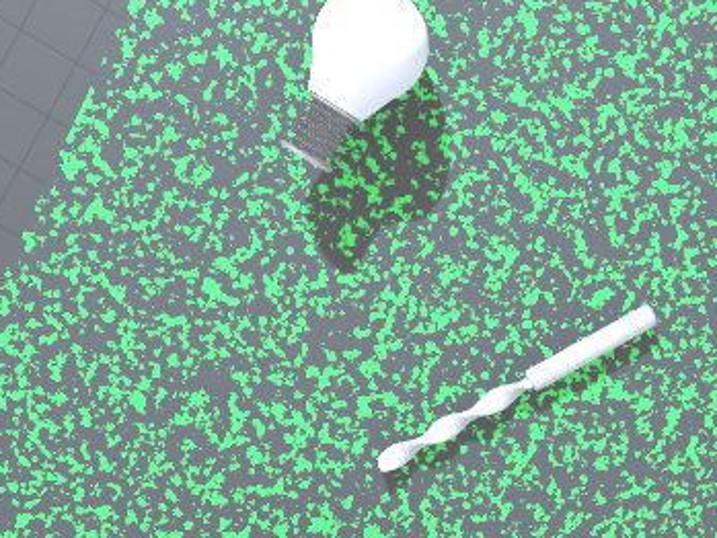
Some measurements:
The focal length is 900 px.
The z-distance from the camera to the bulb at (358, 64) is 17.3 centimeters.
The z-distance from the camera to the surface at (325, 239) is 19.7 centimeters.
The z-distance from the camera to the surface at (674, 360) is 19.5 centimeters.
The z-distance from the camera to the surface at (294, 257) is 19.8 centimeters.
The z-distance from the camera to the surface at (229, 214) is 19.8 centimeters.
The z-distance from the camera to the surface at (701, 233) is 19.2 centimeters.
